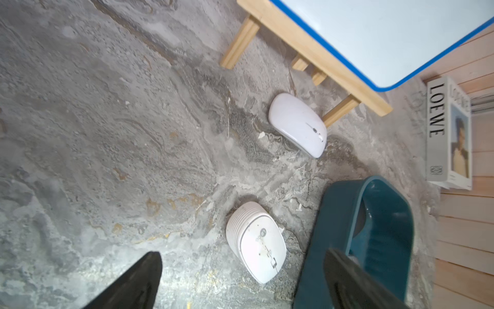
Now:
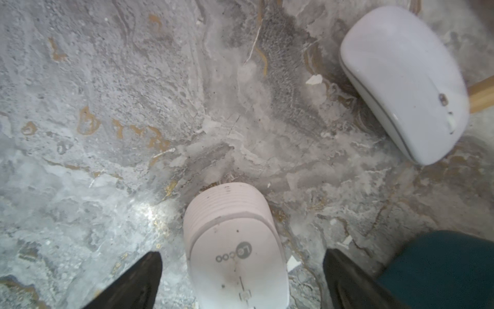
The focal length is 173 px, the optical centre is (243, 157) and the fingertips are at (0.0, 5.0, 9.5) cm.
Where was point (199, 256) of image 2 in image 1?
[246, 244]
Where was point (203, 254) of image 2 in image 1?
[247, 242]
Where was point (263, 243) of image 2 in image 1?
[269, 225]
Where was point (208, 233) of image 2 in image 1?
[246, 233]
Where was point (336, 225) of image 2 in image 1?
[293, 201]
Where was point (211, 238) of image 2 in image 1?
[248, 234]
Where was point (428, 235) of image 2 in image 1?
[329, 188]
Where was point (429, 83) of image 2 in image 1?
[306, 125]
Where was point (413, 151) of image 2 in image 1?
[310, 153]
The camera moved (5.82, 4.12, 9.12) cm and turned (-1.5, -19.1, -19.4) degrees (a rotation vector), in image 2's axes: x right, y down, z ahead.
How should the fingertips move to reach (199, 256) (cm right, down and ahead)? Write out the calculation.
Match in image 1: (246, 244)
Lens distortion: small
Without the rotation = (246, 244) rotated by (1.5, 19.1, 19.4) degrees = (275, 247)
Shift in x = 275 − 199 = 76 px
Pixels from centre = 275 − 243 = 32 px
Depth = (focal length × move right − pixels from centre × move ahead) ÷ shift = (173 × 5.82 − 32 × 9.12) ÷ 76 = (1006.86 − 291.84) ÷ 76 = 715.02 ÷ 76 = 9.4 cm
Right of the camera ≈ -2.4 cm
Down from the camera ≈ 5.0 cm
Offset = (right, down, depth) − fingertips = (-2.4, 5.0, 9.4) − (0.0, 5.0, 9.5) = (-2.4, 0.0, -0.1) cm
If I closed now, would that point be between the fingertips? maybe
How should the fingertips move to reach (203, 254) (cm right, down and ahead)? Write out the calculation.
Match in image 1: (247, 242)
Lens distortion: small
Without the rotation = (247, 242) rotated by (1.5, 19.1, 19.4) degrees = (276, 246)
Shift in x = 276 − 203 = 73 px
Pixels from centre = 276 − 243 = 33 px
Depth = (focal length × move right − pixels from centre × move ahead) ÷ shift = (173 × 5.82 − 33 × 9.12) ÷ 73 = (1006.86 − 300.96) ÷ 73 = 705.9 ÷ 73 = 9.7 cm
Right of the camera ≈ -2.2 cm
Down from the camera ≈ 5.1 cm
Offset = (right, down, depth) − fingertips = (-2.2, 5.1, 9.7) − (0.0, 5.0, 9.5) = (-2.2, 0.1, 0.2) cm
If I closed now, would that point be between the fingertips? maybe
